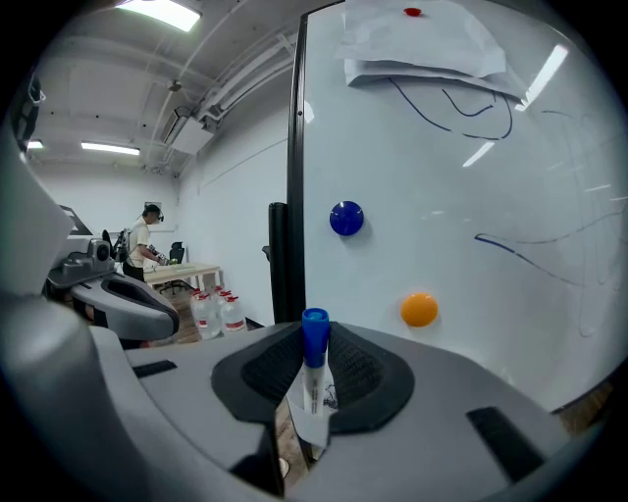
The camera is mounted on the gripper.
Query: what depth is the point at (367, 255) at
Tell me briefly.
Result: 12.2 cm from the camera.
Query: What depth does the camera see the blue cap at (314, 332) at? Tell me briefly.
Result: Estimated at 9.5 cm.
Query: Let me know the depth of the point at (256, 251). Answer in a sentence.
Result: It's about 155.3 cm away.
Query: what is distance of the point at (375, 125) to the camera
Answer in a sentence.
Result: The depth is 10.7 cm.
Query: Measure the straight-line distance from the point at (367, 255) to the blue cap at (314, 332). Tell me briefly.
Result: Roughly 7.5 cm in a straight line.
